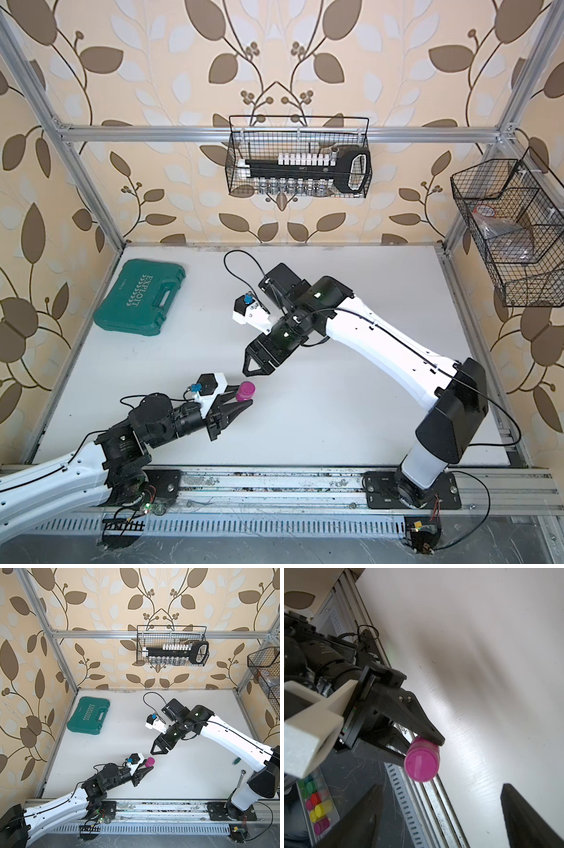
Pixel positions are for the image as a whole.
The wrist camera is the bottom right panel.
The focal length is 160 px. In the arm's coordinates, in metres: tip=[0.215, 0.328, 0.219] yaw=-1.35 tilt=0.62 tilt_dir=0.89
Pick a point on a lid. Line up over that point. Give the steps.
Lid: at (419, 764)
Spot straight below the gripper: (486, 736)
Gap right in the image ≈ -0.037 m
Gap up in the image ≈ 0.000 m
Image right, in the arm's axes = (cos(yaw), sin(yaw)) = (cos(-1.35), sin(-1.35)) = (0.219, -0.976)
Image up, in the arm's axes = (-sin(yaw), cos(yaw)) = (0.976, 0.219)
Move = gap right × image right + gap up × image up = -0.037 × (0.219, -0.976) + 0.000 × (0.976, 0.219) = (-0.008, 0.036) m
Goal = tip + move = (0.215, 0.328) + (-0.008, 0.036) = (0.207, 0.364) m
Length of the move = √((-0.008)² + 0.036²) = 0.037 m
Lined up before the move (within 0.02 m)? 0.037 ≥ 0.02, so no
